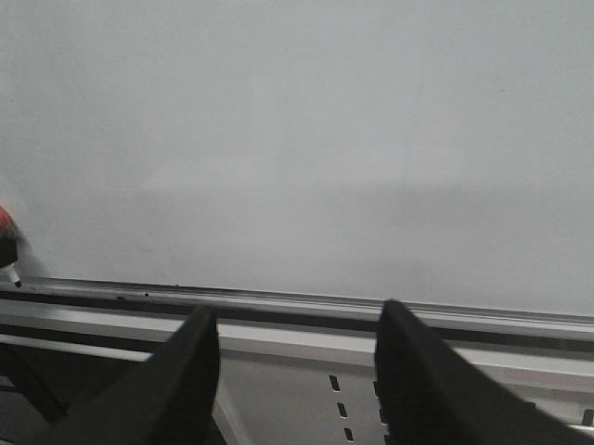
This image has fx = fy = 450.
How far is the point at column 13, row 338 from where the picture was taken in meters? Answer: The depth is 0.54 m.
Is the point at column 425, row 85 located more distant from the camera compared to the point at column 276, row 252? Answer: No.
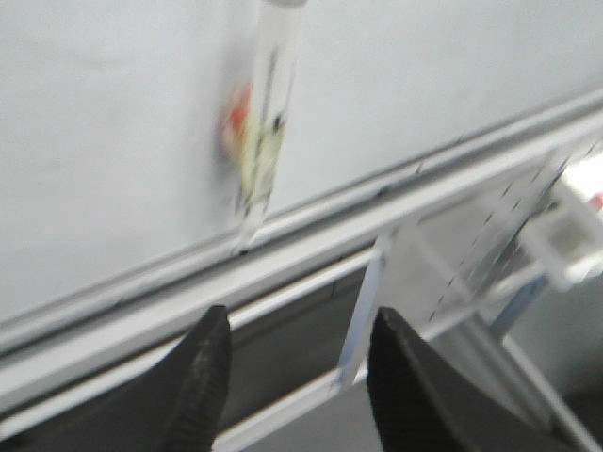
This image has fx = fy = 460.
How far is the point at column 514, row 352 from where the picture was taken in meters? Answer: The depth is 1.04 m.
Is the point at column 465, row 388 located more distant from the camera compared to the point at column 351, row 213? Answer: No.
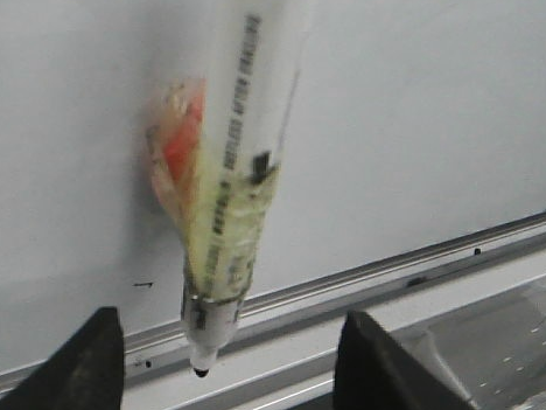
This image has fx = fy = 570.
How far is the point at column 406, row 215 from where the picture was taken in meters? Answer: The depth is 0.20 m.
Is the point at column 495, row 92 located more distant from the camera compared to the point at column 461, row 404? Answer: Yes.
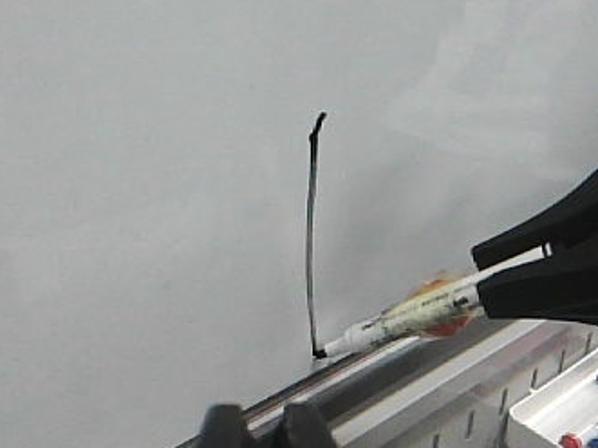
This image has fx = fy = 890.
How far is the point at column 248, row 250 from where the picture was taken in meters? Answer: The depth is 0.39 m.
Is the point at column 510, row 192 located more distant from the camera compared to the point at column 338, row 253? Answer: Yes.
